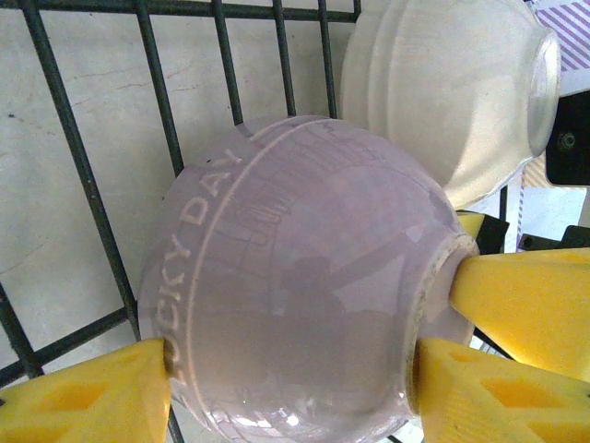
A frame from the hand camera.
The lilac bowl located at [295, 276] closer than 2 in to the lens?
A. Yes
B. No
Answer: B
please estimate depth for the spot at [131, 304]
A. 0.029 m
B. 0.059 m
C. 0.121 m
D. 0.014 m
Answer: C
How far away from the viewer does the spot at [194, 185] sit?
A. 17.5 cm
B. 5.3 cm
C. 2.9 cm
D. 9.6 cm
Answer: D
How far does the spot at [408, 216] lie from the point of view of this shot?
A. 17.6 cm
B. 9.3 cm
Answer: B
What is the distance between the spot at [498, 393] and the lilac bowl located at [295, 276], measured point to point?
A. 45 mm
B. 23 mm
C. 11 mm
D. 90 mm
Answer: A
